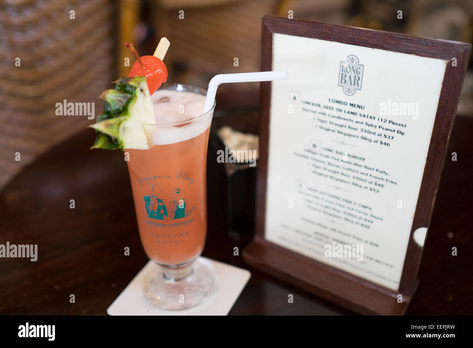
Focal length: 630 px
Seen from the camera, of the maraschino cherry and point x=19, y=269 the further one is point x=19, y=269.
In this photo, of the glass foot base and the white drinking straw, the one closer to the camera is the white drinking straw.
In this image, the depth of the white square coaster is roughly 56.3 centimeters.
